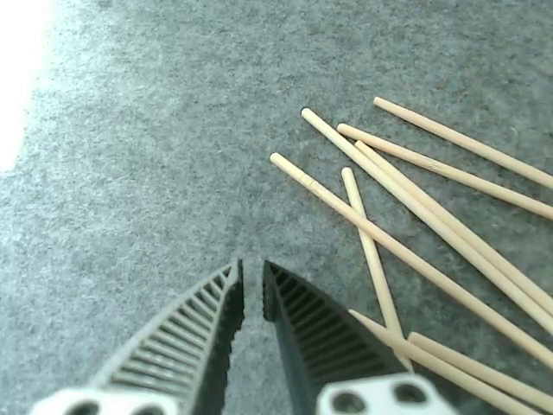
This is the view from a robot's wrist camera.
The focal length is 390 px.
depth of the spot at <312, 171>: 20 cm
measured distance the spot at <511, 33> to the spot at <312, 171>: 16 cm
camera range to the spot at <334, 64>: 23 cm
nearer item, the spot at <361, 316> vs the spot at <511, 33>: The spot at <361, 316>
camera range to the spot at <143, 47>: 25 cm
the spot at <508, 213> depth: 19 cm
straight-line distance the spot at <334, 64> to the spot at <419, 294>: 14 cm
